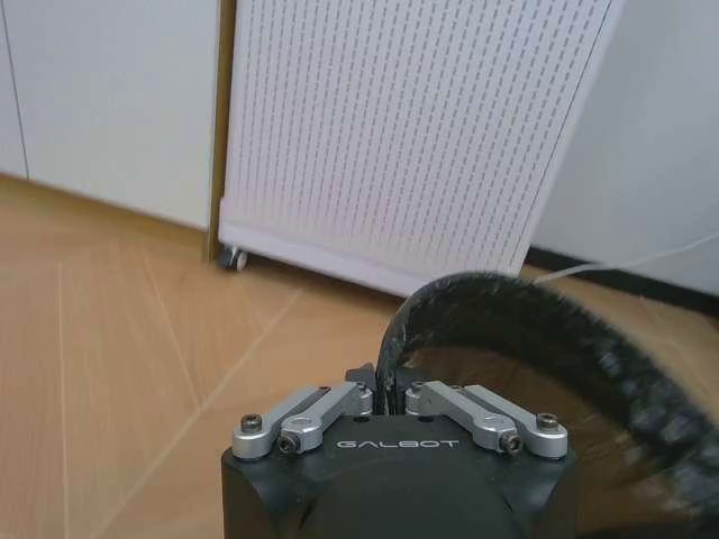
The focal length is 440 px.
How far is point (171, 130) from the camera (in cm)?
74.5
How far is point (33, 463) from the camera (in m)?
0.431
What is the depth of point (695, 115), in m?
0.974
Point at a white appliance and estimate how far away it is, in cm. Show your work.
Pixel: (400, 128)
Opposite edges: (229, 147), (564, 147)
Size in pixels = 564 - 229 = 335 px
Real size ≈ 52.6 cm
Depth = focal length · real size / size in pixels = 440 · 52.6 / 335 = 69.1 cm
